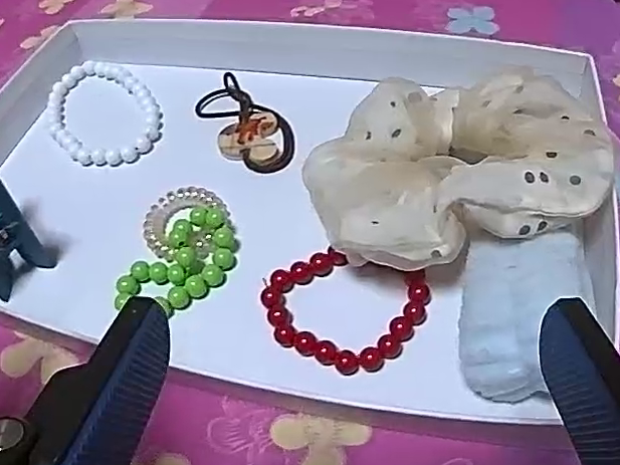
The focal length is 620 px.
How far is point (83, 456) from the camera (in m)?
0.075
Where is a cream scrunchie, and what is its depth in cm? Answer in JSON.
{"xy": [509, 154], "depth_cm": 25.2}
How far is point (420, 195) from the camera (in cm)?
24.0
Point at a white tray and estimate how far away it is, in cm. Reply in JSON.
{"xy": [308, 72], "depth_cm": 37.3}
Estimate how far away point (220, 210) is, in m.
0.293
